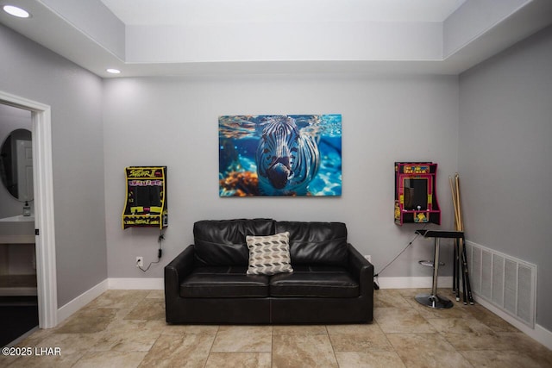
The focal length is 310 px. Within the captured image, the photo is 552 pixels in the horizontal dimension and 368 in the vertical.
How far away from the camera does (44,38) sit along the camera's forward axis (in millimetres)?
2668

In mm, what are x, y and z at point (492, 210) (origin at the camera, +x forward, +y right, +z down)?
(3191, 2265, 279)

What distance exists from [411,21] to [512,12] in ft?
3.57

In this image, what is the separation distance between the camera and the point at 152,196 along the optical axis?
12.1 feet

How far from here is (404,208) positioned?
367cm

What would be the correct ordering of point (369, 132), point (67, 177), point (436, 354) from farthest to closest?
point (369, 132) → point (67, 177) → point (436, 354)

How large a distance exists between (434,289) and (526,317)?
0.81 metres

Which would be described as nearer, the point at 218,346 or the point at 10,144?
the point at 218,346

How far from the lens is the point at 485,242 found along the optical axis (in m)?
3.32

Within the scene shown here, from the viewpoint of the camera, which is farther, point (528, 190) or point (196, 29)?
point (196, 29)

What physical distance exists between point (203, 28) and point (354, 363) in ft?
11.4

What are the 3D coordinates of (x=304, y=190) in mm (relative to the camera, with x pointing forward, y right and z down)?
(3775, 346, 85)

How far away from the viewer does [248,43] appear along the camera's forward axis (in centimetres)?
327

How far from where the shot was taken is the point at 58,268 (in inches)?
119

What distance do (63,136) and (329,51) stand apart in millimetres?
2899

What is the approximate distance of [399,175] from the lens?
3.66 metres

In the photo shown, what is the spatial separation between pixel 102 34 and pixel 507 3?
11.5ft

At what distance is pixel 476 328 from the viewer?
9.33ft

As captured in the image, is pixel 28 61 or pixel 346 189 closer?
pixel 28 61

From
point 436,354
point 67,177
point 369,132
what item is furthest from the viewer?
point 369,132

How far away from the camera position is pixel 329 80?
3.77m

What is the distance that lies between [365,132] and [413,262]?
1758mm

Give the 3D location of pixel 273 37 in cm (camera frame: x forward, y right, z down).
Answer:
(326, -2, -156)
